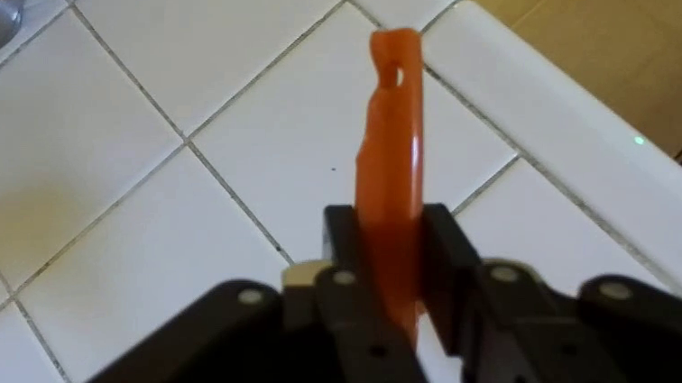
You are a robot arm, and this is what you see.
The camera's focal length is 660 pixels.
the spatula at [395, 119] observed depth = 16.0 centimeters
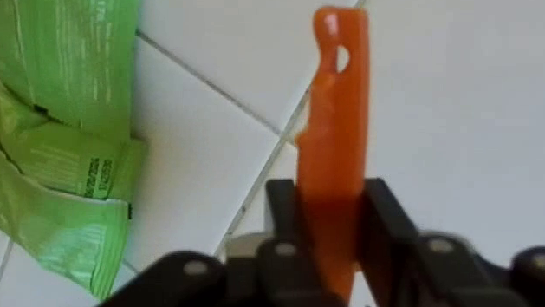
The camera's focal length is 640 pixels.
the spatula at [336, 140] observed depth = 15.9 centimeters
